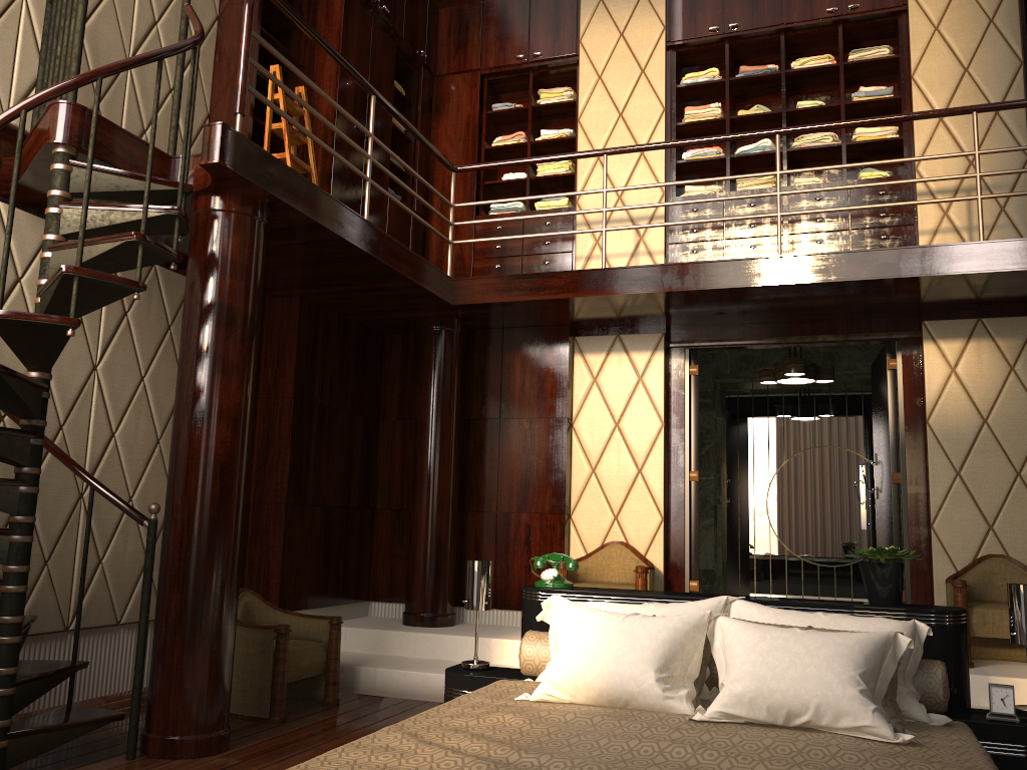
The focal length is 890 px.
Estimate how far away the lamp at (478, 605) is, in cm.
332.2
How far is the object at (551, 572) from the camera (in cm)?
350.4
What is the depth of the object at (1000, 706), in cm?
263.8
